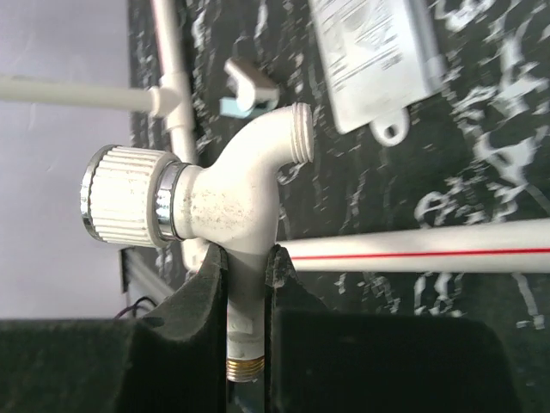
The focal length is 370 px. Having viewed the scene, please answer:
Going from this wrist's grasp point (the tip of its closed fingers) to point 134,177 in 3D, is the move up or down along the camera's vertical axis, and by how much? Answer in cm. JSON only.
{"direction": "up", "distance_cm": 2.9}

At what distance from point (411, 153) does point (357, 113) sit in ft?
0.17

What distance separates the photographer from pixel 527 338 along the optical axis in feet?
0.64

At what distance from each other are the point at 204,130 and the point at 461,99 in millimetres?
304

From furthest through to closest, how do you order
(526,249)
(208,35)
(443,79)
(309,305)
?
(208,35), (443,79), (526,249), (309,305)

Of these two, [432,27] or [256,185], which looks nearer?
[256,185]

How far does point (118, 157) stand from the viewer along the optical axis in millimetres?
130

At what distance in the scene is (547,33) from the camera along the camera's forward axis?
17.6cm

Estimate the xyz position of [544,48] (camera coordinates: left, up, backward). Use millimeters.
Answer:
(-128, 75, -177)

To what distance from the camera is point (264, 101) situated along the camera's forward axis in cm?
32.8

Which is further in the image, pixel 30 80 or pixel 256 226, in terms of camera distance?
pixel 30 80

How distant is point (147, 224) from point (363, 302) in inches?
7.83

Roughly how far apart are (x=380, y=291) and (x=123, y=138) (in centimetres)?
61.7

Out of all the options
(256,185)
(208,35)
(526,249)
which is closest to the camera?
(256,185)

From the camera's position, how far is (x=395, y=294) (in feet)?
0.84

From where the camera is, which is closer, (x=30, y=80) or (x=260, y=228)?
(x=260, y=228)

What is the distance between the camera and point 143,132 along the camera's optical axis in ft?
2.00

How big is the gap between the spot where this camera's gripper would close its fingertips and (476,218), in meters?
0.14

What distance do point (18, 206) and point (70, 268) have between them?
14.9 centimetres

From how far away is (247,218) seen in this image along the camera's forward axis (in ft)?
0.41

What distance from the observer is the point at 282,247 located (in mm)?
135

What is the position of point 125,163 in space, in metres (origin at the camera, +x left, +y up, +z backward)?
(0.052, 0.015, -0.129)

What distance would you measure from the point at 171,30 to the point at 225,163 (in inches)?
15.71

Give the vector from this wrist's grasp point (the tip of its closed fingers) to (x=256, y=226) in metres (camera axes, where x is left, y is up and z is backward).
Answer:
(-0.003, 0.012, 0.021)

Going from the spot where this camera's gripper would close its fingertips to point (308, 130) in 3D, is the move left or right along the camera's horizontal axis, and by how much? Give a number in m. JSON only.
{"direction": "right", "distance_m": 0.019}

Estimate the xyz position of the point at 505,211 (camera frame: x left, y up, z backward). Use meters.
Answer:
(-0.122, -0.003, -0.197)

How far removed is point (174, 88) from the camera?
1.443 ft
